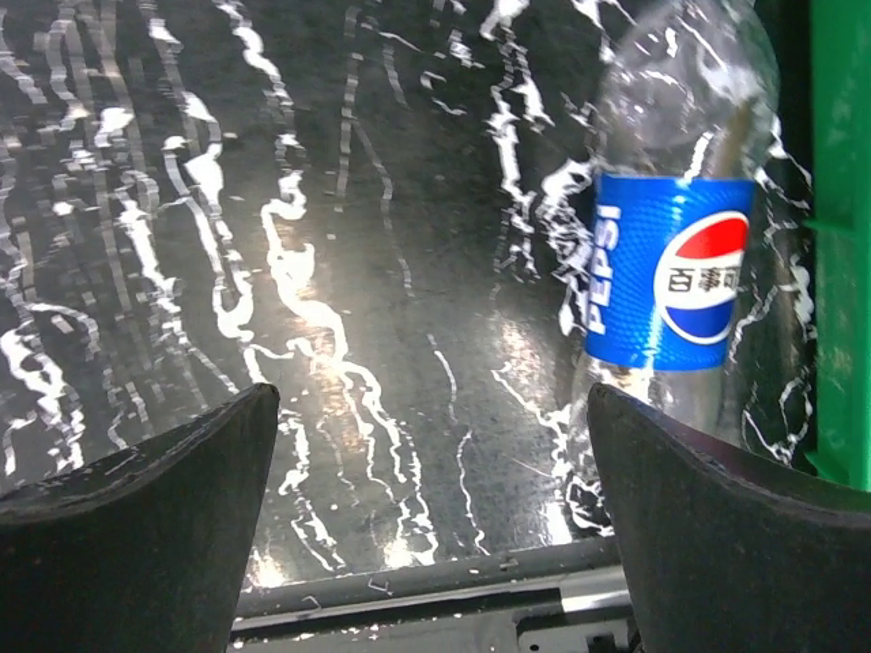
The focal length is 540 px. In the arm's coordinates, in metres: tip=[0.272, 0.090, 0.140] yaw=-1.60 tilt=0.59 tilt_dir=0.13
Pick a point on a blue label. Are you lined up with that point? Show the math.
Blue label: pixel (670, 237)
Going straight down, the gripper lands at: (464, 297)
Offset right in the image ≈ 0.083 m
Offset up in the image ≈ 0.036 m
Image right, in the arm's axes = (cos(yaw), sin(yaw)) = (cos(-1.60), sin(-1.60)) = (-0.029, -1.000)
Image up, in the arm's axes = (-sin(yaw), cos(yaw)) = (1.000, -0.029)
Move = offset right · image right + offset up · image up = 0.083 · (-0.029, -1.000) + 0.036 · (1.000, -0.029) = (0.034, -0.084) m
Goal = tip + move = (0.272, 0.090) + (0.034, -0.084) = (0.306, 0.006) m
Distance to move = √(0.034² + (-0.084)²) = 0.091 m
Lined up (within 0.02 m)? 0.091 ≥ 0.02, so no
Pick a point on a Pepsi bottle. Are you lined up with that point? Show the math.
Pepsi bottle: pixel (687, 98)
Going straight down, the gripper lands at: (464, 297)
Offset right in the image ≈ 0.087 m
Offset up in the image ≈ 0.087 m
Image right, in the arm's axes = (cos(yaw), sin(yaw)) = (cos(-1.60), sin(-1.60)) = (-0.029, -1.000)
Image up, in the arm's axes = (-sin(yaw), cos(yaw)) = (1.000, -0.029)
Move = offset right · image right + offset up · image up = 0.087 · (-0.029, -1.000) + 0.087 · (1.000, -0.029) = (0.084, -0.090) m
Goal = tip + move = (0.272, 0.090) + (0.084, -0.090) = (0.356, 0.000) m
Distance to move = √(0.084² + (-0.090)²) = 0.123 m
Lined up (within 0.02 m)? 0.123 ≥ 0.02, so no
